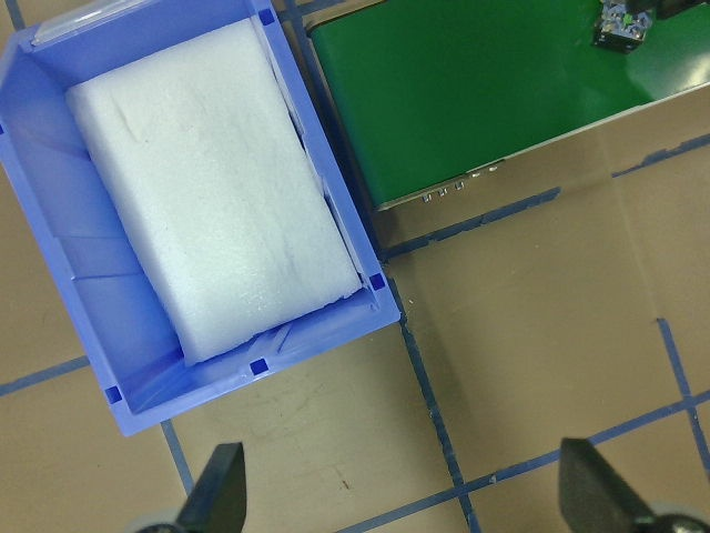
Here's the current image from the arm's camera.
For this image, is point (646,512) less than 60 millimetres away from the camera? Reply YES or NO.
NO
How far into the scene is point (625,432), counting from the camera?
about 499 millimetres
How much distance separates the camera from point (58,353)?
about 466 millimetres
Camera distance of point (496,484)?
about 493 millimetres
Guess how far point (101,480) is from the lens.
about 471 millimetres
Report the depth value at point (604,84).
about 415 millimetres
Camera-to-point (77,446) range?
about 469 millimetres
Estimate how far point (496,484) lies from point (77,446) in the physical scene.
about 394 millimetres
